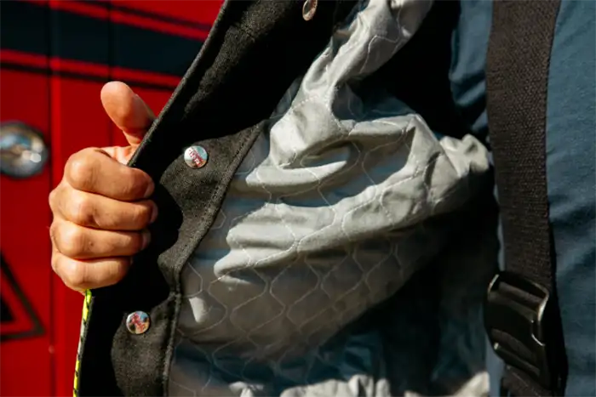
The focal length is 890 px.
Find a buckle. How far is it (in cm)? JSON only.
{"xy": [522, 326], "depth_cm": 49.4}
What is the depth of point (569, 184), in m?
0.461
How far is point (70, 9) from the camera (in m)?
0.674
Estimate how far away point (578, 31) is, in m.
0.456
